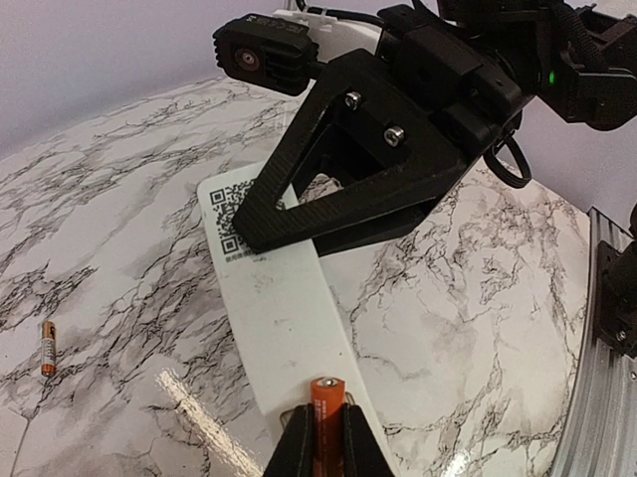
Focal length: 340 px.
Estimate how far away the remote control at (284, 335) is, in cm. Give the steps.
Physical size ≈ 3.5 cm
Edges: (239, 353), (339, 314)
Size in the image = √((339 - 239)² + (353 - 314)²) = 107 px
Depth = focal length × physical size / size in the image = 340 × 3.5 / 107 = 11.1 cm
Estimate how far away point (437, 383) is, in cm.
22.1
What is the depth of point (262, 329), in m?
0.104
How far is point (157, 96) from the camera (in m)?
0.494
